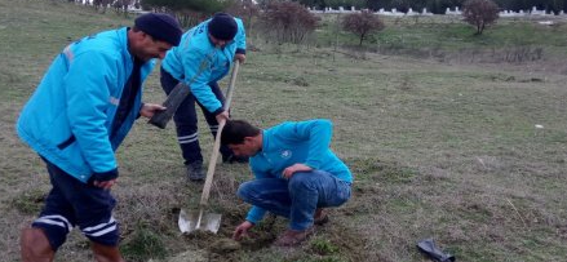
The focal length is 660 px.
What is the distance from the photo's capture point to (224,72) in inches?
214

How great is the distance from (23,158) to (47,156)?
306 centimetres

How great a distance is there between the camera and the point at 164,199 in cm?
479

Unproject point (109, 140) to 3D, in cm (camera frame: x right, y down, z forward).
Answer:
(-86, 4, 323)

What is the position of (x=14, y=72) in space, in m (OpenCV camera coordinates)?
(-4.22, -0.91, 10.25)

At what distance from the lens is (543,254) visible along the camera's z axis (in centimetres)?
409

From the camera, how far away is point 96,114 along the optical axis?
117 inches

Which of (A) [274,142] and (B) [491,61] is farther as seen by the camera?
(B) [491,61]

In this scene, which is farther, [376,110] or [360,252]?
[376,110]

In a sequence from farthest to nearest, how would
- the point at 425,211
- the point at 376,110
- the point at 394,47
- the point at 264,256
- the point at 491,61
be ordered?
the point at 394,47, the point at 491,61, the point at 376,110, the point at 425,211, the point at 264,256

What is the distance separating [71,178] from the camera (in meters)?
3.13

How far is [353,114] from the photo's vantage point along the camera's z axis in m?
8.99

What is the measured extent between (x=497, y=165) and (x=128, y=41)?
4.34m

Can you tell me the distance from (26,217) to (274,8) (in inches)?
853

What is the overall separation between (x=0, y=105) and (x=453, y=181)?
18.9 ft

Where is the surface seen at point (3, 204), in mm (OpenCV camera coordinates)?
(-1957, 514, 4554)

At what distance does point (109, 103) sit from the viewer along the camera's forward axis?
310 centimetres

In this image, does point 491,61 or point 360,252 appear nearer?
point 360,252

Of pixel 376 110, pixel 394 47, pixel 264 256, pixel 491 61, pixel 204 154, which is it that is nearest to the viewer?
pixel 264 256

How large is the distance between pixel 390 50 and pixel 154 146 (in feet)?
67.3

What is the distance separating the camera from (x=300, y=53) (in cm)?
1768

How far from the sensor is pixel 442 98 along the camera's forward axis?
10557mm

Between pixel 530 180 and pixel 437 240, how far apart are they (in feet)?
6.87
